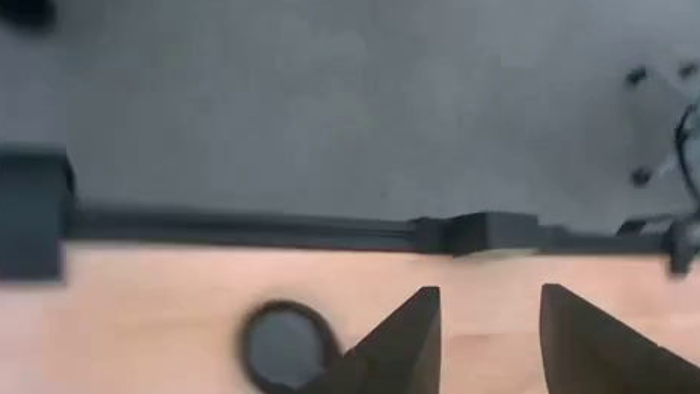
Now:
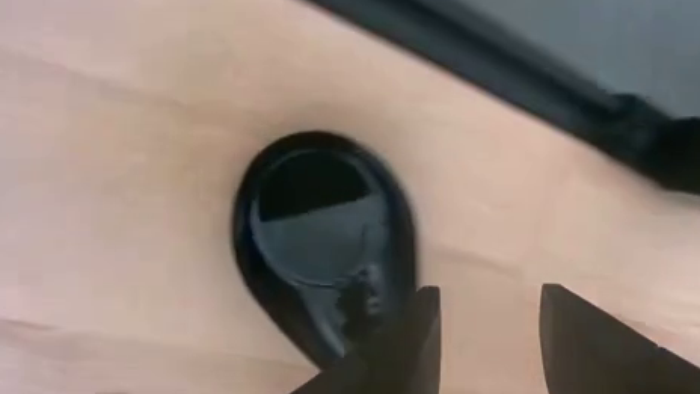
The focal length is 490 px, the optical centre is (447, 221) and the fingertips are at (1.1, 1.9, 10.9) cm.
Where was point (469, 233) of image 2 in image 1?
[363, 323]
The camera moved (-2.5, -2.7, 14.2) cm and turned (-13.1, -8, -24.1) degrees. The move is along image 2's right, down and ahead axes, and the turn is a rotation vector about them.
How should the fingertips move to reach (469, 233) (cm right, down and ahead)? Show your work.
Same point in image 1: (363, 323)
Lens distortion: small
Without the rotation = (363, 323) rotated by (13.1, 8, 24.1) degrees = (421, 184)
Shift in y = 184 - 233 = -49 px
Pixels from centre = 184 - 221 = -37 px
Depth = (focal length · move down - pixels from centre · move ahead) / shift = (490 · (-2.7) - (-37) · 14.2) / (-49) = (-1323 - (-525.4)) / (-49) = -797.6 / (-49) = 16.3 cm
Right of the camera = (x - centre x) · depth / focal length = (469 - 447) · 16.3 / 490 = 0.7 cm
Down from the camera = (y - centre y) · depth / focal length = (233 - 221) · 16.3 / 490 = 0.4 cm
Offset = (right, down, depth) - fingertips = (0.7, 0.4, 16.3) - (1.1, 1.9, 10.9) = (-0.4, -1.5, 5.4) cm
Is that point where the fingertips would close? no
